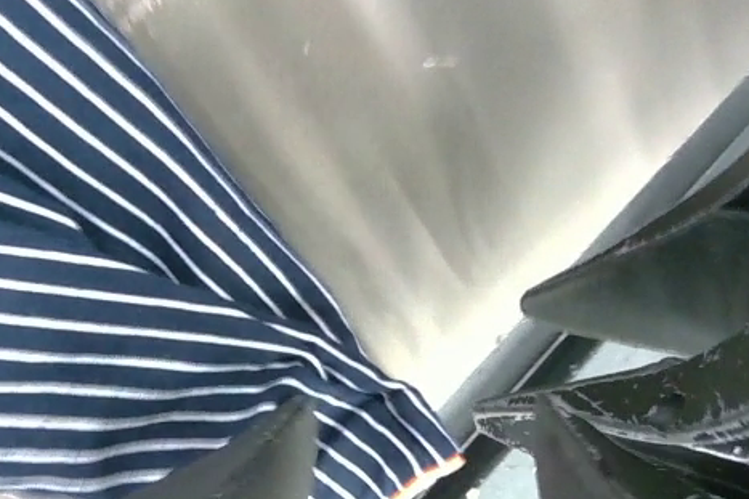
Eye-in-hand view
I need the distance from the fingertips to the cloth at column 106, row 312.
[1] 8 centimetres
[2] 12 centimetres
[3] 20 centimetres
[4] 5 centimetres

[1] 8 centimetres

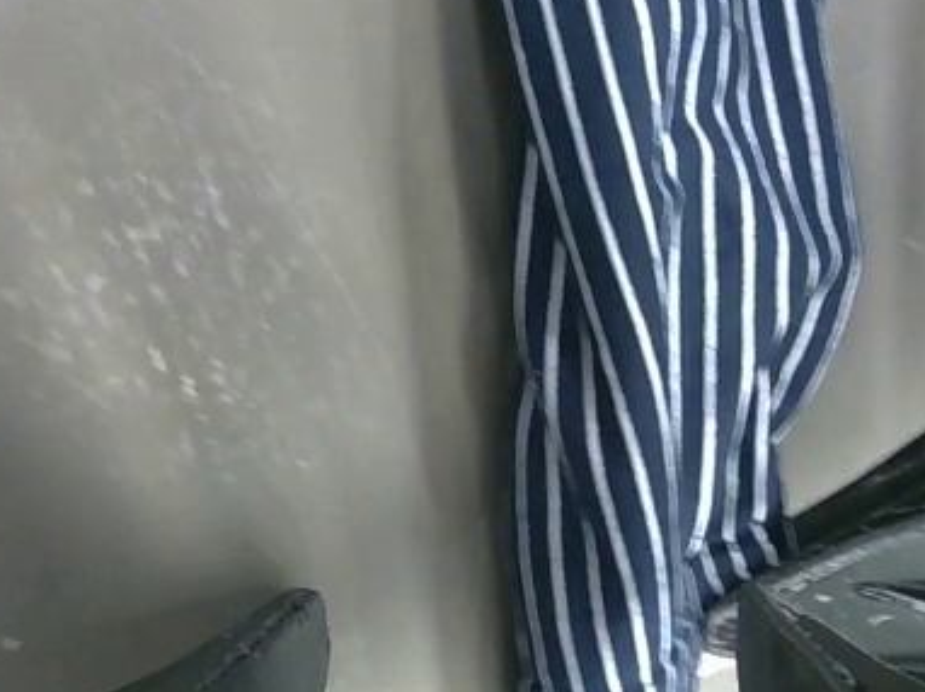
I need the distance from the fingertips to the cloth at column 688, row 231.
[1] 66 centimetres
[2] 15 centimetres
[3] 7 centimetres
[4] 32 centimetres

[3] 7 centimetres

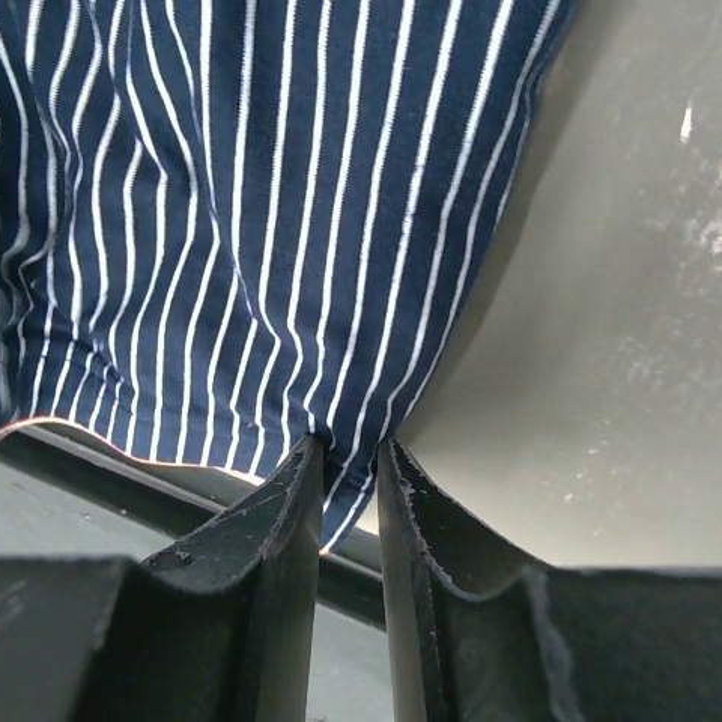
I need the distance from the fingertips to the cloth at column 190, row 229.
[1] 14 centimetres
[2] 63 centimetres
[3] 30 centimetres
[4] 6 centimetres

[4] 6 centimetres

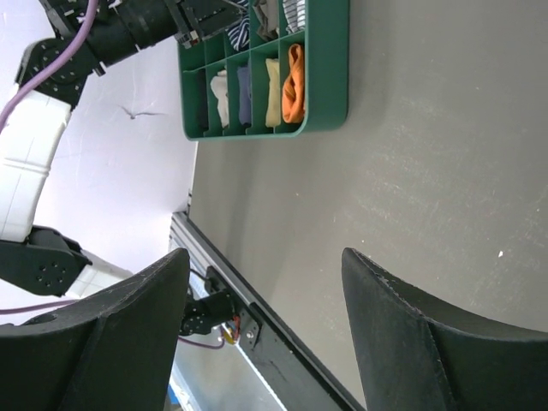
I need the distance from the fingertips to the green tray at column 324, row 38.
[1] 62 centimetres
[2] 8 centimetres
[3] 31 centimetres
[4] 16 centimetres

[3] 31 centimetres

